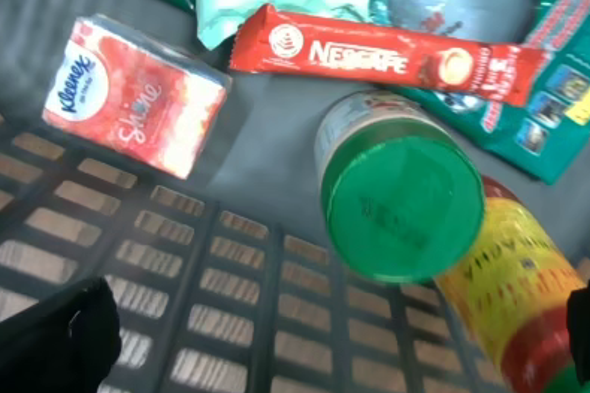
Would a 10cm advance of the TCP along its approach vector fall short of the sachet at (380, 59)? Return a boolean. true
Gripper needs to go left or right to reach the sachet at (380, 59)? right
